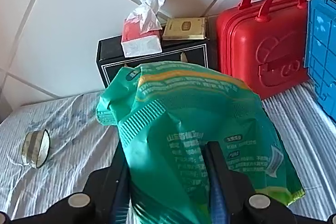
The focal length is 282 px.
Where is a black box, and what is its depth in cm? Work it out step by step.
Position in the image: (117, 59)
Endpoints: (96, 63), (214, 45)
Span in the image = √((214 - 96)² + (63 - 45)²) = 119 px
Physical span ≈ 29.1 cm
Distance from the camera = focal length × physical span / span in the image = 282 × 29.1 / 119 = 69.0 cm
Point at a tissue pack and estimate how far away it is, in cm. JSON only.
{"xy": [139, 36], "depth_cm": 62.1}
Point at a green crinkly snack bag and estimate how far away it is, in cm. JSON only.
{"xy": [190, 123], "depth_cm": 11.0}
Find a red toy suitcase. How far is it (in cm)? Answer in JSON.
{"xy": [259, 50], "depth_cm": 60.3}
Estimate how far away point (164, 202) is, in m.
0.096
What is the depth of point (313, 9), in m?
0.529
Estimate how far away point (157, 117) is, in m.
0.105
